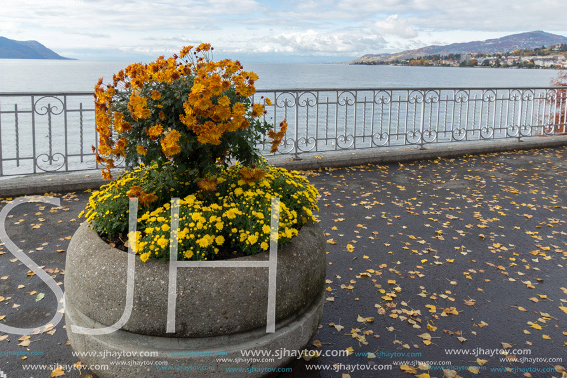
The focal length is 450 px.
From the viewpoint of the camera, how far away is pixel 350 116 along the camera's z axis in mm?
34225

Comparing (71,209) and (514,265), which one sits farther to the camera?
(71,209)

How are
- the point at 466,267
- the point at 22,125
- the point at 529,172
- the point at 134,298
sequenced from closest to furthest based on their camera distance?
the point at 134,298
the point at 466,267
the point at 529,172
the point at 22,125

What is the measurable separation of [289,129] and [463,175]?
18.8 ft

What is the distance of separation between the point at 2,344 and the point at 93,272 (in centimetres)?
122

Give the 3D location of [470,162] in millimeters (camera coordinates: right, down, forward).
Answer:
(3993, -558, 9617)

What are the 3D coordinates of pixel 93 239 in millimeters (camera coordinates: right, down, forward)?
(-1211, 324, 2859)

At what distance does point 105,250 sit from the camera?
8.90 ft

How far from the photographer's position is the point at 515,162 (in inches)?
379

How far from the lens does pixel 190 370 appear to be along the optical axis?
2.48 metres

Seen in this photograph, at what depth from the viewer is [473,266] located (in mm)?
4503

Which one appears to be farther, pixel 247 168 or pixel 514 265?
pixel 514 265

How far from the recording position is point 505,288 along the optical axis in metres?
4.07

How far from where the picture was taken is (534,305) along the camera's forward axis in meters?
3.77

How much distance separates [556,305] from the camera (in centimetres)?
377

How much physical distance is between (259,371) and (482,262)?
293cm

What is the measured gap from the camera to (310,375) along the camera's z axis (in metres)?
2.92

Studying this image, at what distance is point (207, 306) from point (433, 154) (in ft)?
28.0

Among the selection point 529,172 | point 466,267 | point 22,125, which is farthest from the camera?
point 22,125

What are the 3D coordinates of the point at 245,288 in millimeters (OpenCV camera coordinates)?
(-214, 555, 2518)

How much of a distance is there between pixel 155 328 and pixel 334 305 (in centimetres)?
173

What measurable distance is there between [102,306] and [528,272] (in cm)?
388

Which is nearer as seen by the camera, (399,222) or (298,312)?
(298,312)
